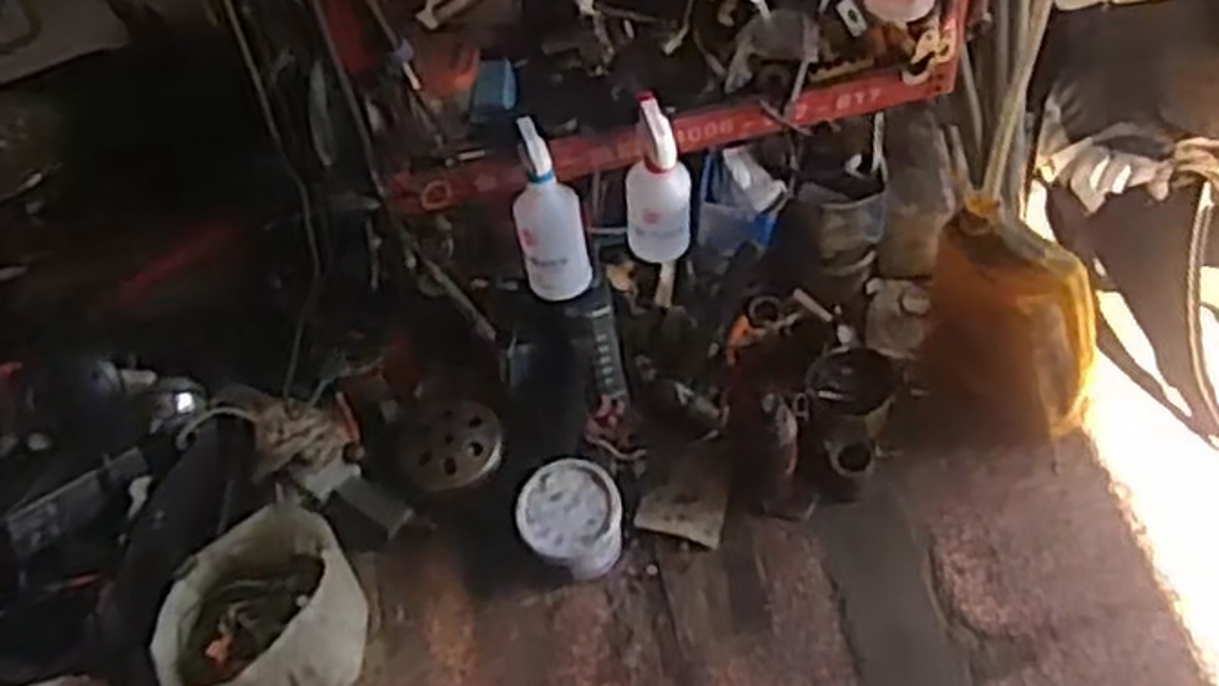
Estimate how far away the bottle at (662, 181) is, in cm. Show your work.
Opposite edges: (653, 97), (653, 265)
True size ≈ 19.2 cm
Size in the image = 265 − 97 = 168 px
Focal length ≈ 1200 px
Depth = focal length × true size / size in the image = 1200 × 19.2 / 168 = 137.1 cm
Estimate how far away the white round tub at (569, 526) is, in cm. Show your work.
Opposite edges: (573, 457), (573, 579)
True size ≈ 14.7 cm
Size in the image = 579 − 457 = 122 px
Depth = focal length × true size / size in the image = 1200 × 14.7 / 122 = 144.6 cm
